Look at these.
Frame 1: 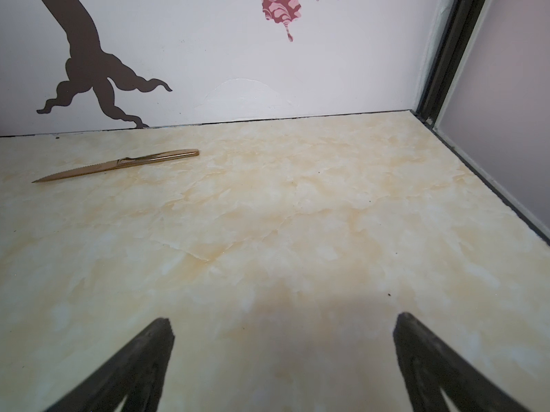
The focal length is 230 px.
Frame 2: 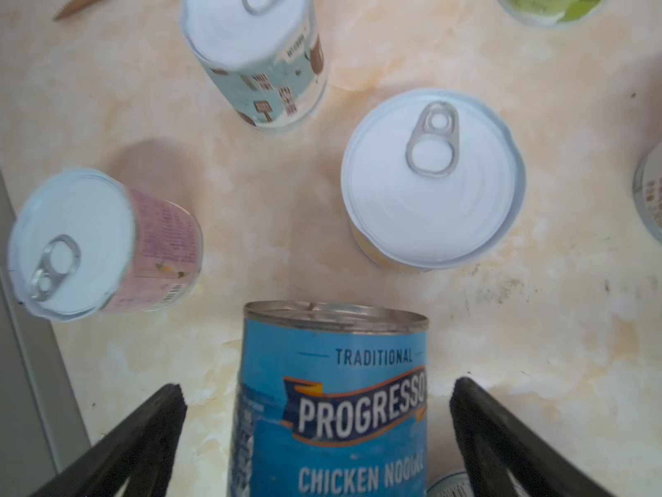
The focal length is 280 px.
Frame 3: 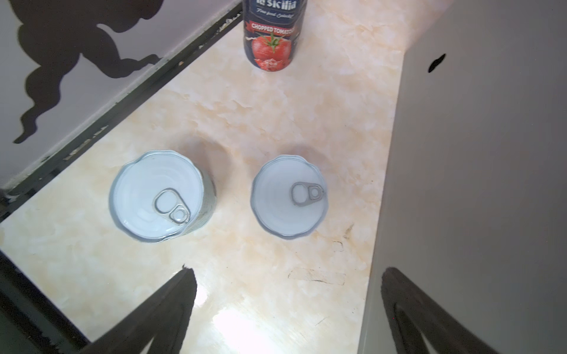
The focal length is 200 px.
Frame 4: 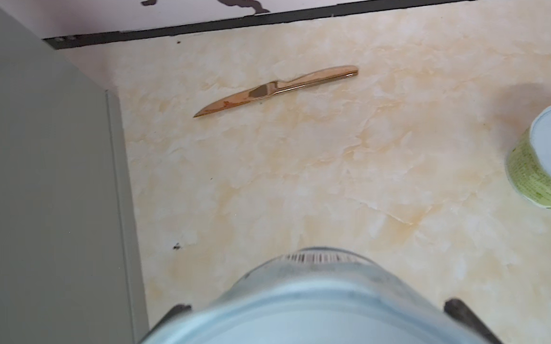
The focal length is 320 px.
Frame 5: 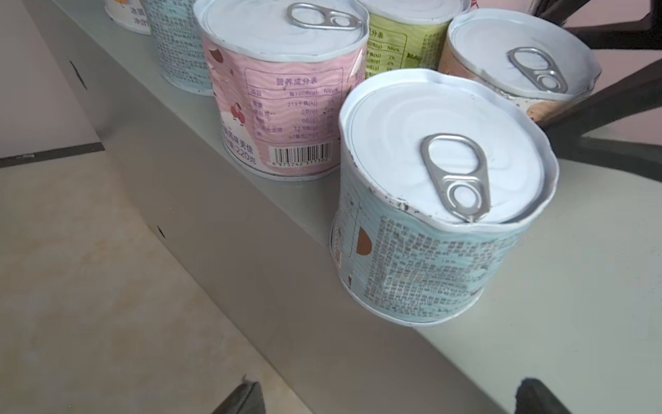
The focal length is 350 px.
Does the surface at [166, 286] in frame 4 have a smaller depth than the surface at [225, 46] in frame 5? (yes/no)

No.

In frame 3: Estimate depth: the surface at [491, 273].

12.6 centimetres.

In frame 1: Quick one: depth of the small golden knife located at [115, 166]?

33.5 centimetres.

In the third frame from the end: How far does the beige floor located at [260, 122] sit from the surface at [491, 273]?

24.2 centimetres.

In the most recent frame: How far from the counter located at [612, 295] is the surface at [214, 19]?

21.0 centimetres.

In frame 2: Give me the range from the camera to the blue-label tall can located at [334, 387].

9.4 centimetres.

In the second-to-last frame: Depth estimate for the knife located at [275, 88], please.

40.7 centimetres.

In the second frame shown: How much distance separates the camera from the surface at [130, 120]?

21.1 centimetres.

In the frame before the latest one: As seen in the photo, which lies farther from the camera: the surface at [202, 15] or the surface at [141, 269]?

The surface at [202, 15].

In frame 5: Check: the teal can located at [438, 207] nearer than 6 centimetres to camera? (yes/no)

No.

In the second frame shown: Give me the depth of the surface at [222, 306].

18.6 centimetres.

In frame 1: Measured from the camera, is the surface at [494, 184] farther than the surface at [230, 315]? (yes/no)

Yes.

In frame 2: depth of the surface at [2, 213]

20.5 centimetres.

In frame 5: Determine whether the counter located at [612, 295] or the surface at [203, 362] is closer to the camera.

The counter located at [612, 295].

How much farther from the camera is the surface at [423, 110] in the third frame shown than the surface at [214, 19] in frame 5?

8.1 centimetres.

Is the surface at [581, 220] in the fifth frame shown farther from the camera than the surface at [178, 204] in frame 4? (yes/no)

No.

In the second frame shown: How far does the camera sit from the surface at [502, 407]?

8.1 centimetres.

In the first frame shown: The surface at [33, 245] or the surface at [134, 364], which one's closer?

The surface at [134, 364].

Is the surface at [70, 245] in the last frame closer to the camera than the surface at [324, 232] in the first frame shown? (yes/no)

No.

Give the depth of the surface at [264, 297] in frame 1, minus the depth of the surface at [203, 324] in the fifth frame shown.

-30.3 centimetres.

